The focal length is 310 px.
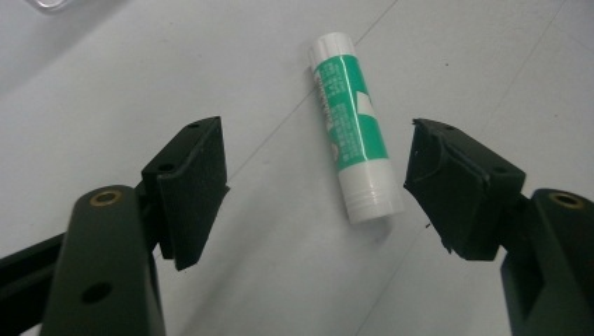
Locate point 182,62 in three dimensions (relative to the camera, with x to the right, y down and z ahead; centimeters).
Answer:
(-6.3, -5.9, 16.8)

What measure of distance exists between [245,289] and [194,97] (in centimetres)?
10.1

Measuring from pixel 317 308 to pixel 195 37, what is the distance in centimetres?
15.9

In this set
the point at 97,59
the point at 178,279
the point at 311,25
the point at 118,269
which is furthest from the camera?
the point at 311,25

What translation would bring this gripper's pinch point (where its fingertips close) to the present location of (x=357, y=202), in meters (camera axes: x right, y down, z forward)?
(0.023, 0.020, 0.031)

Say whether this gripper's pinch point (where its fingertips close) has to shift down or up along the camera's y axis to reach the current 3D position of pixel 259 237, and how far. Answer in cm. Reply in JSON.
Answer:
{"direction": "down", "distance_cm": 3.8}

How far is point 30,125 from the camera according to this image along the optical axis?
14.8cm

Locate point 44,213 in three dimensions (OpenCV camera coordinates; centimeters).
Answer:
(-11.5, 2.1, 13.7)

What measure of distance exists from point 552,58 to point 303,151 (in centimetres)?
18.7

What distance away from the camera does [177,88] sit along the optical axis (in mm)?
163

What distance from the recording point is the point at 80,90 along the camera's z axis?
0.16 m

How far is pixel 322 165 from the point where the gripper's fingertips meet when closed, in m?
0.05

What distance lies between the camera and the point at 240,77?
169 millimetres

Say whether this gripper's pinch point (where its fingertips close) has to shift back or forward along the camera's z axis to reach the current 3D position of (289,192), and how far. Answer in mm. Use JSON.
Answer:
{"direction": "forward", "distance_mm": 46}

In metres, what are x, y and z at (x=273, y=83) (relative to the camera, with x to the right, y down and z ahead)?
(-0.013, -0.048, 0.171)

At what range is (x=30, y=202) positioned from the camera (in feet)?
0.45

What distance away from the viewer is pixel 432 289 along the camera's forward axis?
0.484ft

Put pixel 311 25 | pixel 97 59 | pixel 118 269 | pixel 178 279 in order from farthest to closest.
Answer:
pixel 311 25 → pixel 97 59 → pixel 178 279 → pixel 118 269

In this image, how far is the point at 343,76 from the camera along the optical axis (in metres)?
0.15

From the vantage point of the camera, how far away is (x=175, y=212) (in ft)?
0.26

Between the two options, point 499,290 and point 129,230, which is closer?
point 129,230

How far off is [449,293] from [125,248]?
0.15 metres

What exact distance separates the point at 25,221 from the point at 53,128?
0.05m

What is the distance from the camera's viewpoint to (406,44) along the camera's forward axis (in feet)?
0.63

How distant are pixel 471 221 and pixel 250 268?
9.6 cm

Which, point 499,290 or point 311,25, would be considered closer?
point 499,290

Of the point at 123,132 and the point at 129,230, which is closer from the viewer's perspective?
the point at 129,230
